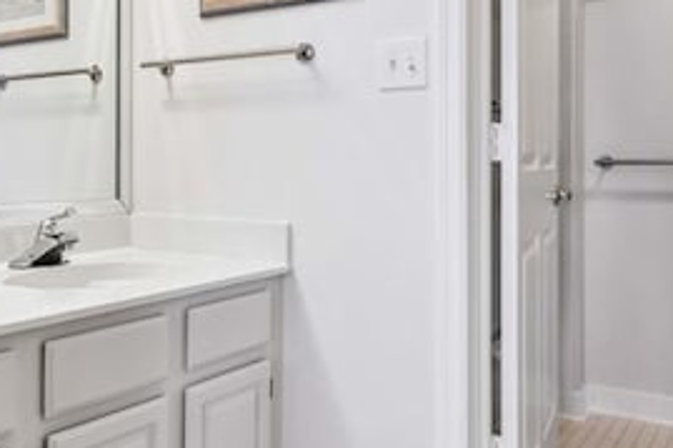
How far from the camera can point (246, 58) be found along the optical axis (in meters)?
1.96

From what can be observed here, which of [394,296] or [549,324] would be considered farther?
[549,324]

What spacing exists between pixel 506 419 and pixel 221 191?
2.84 feet

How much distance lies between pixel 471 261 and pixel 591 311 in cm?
186

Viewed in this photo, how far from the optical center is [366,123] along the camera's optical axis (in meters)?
1.83

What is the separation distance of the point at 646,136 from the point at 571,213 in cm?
40

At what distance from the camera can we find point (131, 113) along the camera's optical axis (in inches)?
85.9

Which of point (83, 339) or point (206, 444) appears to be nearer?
point (83, 339)

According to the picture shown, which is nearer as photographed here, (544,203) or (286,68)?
(286,68)

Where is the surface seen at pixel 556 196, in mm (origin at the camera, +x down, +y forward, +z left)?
(-95, 2745, -699)

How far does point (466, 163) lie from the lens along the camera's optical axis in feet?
5.66

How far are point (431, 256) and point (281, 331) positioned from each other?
1.42 feet

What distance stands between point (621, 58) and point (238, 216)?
198 cm

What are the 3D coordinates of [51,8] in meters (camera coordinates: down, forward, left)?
(-0.57, 1.97, 0.75)

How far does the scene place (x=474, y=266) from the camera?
5.78 feet

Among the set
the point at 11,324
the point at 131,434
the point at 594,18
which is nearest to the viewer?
the point at 11,324

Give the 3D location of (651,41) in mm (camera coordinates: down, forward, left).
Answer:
(-709, 3262, -1183)

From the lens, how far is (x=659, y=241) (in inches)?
130

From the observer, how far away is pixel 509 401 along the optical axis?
6.17ft

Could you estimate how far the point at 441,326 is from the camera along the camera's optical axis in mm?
1765

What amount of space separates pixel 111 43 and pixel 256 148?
553 mm

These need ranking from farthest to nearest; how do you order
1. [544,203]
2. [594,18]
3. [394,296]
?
[594,18]
[544,203]
[394,296]

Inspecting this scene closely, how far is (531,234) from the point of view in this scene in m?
2.07
